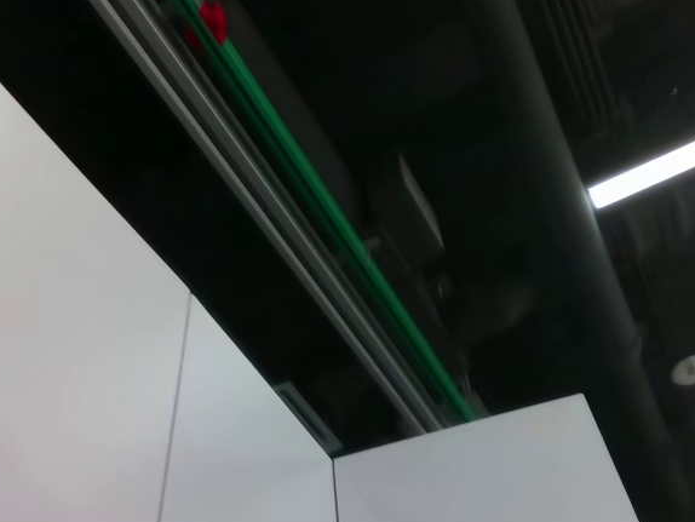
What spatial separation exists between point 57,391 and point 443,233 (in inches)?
101.81

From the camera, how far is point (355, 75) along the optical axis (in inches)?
102.70

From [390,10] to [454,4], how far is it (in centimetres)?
21.2

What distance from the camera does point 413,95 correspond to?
2.673m

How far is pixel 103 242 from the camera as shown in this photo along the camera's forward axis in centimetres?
77.8

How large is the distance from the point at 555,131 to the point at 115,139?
162.1 centimetres

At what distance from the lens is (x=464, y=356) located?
3.676 m

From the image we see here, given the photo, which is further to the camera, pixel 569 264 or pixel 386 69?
pixel 569 264

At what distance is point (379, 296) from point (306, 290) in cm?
32.5

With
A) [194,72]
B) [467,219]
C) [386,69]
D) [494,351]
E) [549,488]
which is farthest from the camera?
[494,351]

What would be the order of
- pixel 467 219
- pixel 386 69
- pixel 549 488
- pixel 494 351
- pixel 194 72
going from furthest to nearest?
pixel 494 351 → pixel 467 219 → pixel 386 69 → pixel 194 72 → pixel 549 488

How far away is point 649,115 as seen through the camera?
9.662ft

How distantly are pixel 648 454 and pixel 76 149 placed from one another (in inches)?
152.59

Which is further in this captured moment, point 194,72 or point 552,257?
point 552,257

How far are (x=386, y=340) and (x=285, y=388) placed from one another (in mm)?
502

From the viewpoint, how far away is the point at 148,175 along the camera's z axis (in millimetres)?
2356

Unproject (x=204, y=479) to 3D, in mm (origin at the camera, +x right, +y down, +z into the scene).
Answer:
(-149, 227, 767)

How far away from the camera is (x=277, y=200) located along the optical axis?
244.2 centimetres

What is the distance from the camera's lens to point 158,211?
2.455 meters

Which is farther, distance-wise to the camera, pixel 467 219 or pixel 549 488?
pixel 467 219

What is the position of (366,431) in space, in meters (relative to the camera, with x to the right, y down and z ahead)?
(0.085, 0.776, 3.339)

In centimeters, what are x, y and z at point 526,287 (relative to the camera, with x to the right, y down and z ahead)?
(81.2, 12.2, 336.6)

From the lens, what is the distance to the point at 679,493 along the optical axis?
493.4 cm
